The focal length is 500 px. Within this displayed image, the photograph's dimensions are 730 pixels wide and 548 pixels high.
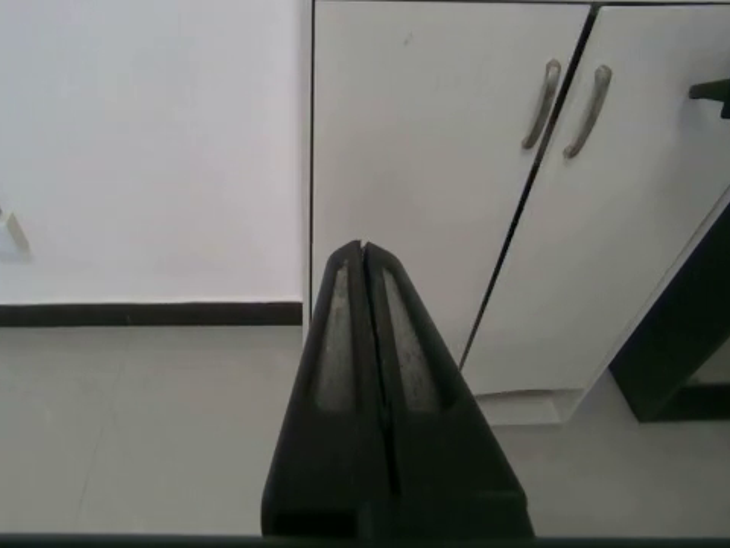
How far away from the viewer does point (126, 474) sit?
96.3 cm

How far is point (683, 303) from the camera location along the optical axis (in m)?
1.03

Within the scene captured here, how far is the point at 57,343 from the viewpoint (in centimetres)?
114.2

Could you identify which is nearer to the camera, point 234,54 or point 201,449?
point 234,54

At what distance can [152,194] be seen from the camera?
0.95m

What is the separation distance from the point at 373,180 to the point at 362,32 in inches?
6.96

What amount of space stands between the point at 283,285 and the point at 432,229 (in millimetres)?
562

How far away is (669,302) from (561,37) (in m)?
0.74

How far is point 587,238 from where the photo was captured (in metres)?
0.74

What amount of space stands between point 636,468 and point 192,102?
115.9 centimetres

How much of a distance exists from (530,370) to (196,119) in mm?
769

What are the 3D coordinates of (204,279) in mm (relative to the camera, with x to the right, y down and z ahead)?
(-372, 12, 1122)

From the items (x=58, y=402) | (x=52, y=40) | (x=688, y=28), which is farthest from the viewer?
(x=58, y=402)

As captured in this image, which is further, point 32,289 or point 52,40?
point 32,289

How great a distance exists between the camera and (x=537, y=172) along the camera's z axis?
2.120 feet

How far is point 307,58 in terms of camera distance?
477 mm

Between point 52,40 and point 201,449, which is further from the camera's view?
point 201,449

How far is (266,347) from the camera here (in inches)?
47.12

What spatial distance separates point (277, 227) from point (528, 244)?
52.3cm

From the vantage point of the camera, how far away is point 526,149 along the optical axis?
24.23 inches

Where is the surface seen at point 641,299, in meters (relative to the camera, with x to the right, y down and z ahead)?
(0.446, 0.041, 0.844)

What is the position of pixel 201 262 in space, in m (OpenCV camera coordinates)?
(-0.367, -0.026, 1.088)

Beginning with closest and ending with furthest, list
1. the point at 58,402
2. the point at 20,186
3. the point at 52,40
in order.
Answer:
the point at 52,40 → the point at 20,186 → the point at 58,402
